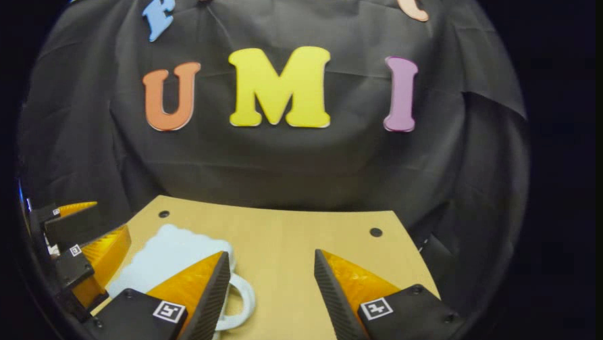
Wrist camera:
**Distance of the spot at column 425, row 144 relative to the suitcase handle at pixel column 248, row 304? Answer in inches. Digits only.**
34.3

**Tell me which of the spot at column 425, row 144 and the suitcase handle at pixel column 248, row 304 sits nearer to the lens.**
suitcase handle at pixel column 248, row 304

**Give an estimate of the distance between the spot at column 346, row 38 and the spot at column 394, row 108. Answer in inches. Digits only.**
13.7

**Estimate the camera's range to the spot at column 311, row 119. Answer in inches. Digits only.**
28.5

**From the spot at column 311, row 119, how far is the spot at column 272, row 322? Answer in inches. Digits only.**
27.4

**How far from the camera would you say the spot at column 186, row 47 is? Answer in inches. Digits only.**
26.6

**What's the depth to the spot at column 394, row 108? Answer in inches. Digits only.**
27.7

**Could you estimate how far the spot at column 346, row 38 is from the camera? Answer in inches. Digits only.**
25.1

